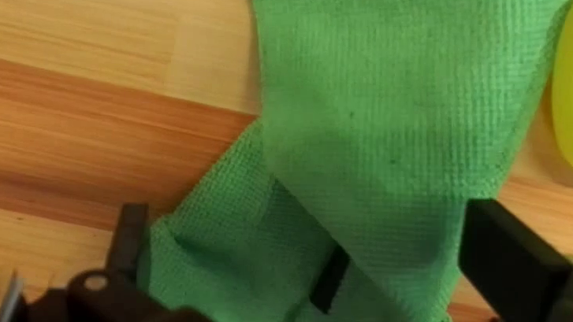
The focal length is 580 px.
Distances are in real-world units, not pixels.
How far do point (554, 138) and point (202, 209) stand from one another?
135 millimetres

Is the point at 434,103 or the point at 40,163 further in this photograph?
the point at 40,163

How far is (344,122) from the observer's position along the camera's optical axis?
186 mm

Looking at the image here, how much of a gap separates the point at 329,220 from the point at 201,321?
105 mm

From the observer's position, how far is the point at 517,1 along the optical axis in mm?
167

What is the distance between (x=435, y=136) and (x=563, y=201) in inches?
3.70

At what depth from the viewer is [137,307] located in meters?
0.103

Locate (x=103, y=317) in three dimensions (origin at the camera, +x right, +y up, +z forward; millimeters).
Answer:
(-33, -28, 100)

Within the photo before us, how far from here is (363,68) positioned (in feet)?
0.604

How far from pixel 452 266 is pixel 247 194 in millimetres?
73

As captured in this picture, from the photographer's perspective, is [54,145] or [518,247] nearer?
[518,247]

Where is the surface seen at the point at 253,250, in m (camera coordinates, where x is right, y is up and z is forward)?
(-0.013, -0.034, 0.219)

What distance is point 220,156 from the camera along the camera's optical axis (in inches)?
8.61

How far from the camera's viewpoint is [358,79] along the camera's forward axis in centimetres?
18.5

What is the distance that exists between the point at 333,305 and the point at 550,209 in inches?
3.70

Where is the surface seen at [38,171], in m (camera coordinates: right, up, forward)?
(-0.097, -0.004, 0.215)

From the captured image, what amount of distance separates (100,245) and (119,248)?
109mm

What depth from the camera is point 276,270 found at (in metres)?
0.223

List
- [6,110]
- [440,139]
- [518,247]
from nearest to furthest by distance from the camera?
[518,247] < [440,139] < [6,110]

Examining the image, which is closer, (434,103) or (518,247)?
(518,247)

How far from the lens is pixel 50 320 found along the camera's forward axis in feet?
0.350

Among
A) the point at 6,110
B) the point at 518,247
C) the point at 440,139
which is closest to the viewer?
the point at 518,247

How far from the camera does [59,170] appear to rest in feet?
0.709
